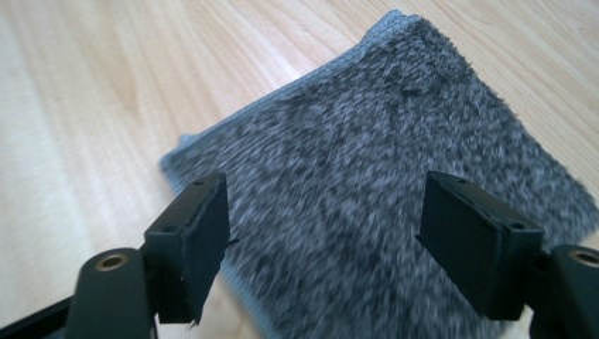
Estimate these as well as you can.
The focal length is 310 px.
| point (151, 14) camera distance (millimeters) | 188 |
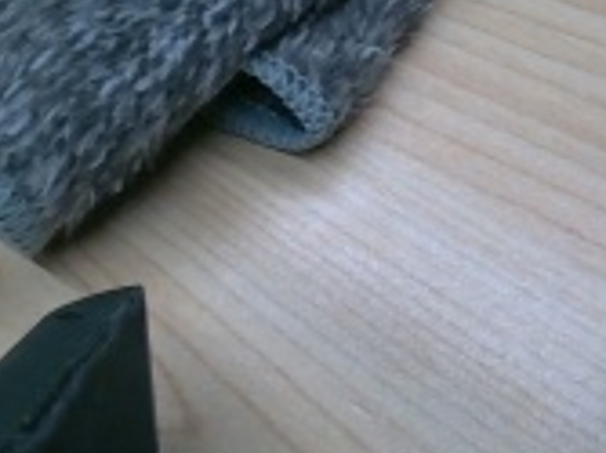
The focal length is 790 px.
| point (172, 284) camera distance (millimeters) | 139 |
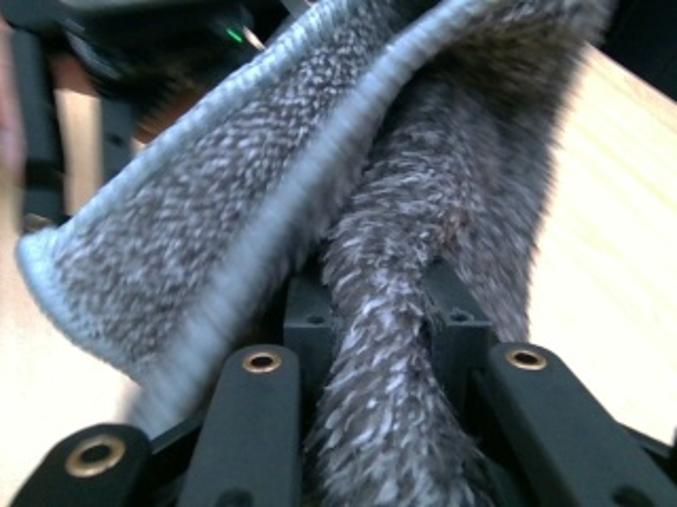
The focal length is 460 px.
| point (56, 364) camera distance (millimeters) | 193 |
